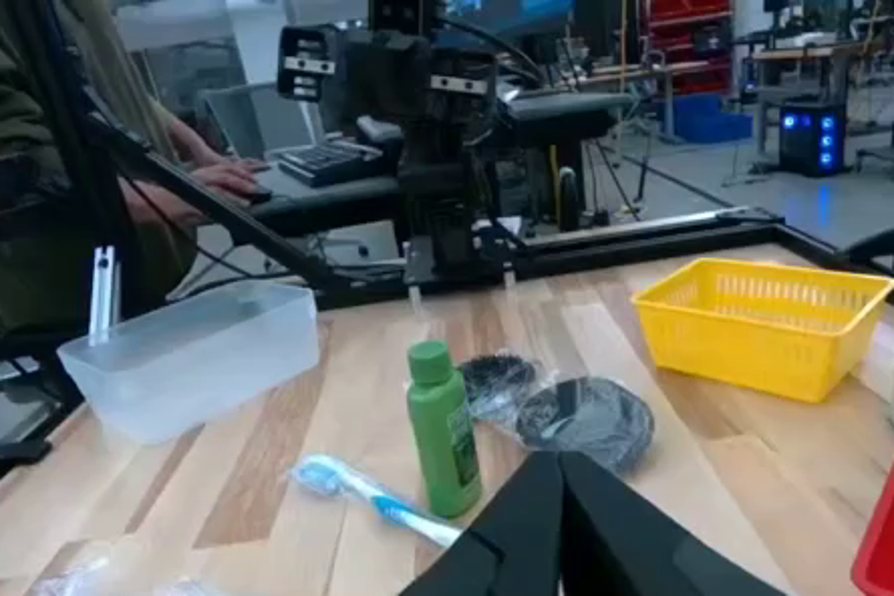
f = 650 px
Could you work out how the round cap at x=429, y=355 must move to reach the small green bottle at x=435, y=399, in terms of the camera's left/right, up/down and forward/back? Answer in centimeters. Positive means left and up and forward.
(-0.3, -2.3, 0.2)

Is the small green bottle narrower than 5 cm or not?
Yes.

